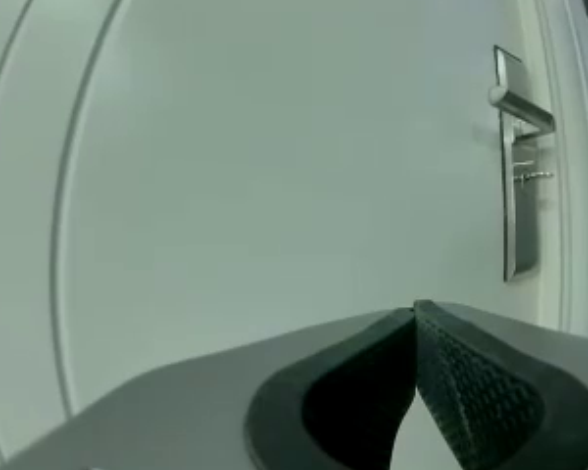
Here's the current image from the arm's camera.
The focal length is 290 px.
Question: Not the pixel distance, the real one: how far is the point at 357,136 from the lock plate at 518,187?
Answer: 234 mm

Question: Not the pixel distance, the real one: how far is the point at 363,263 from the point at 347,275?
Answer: 18 mm

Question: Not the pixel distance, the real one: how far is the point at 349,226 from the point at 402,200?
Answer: 60 mm

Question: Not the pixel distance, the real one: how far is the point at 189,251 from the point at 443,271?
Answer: 232 mm

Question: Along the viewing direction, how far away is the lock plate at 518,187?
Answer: 298 mm

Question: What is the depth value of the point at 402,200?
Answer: 265 mm

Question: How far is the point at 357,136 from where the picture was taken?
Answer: 251 mm

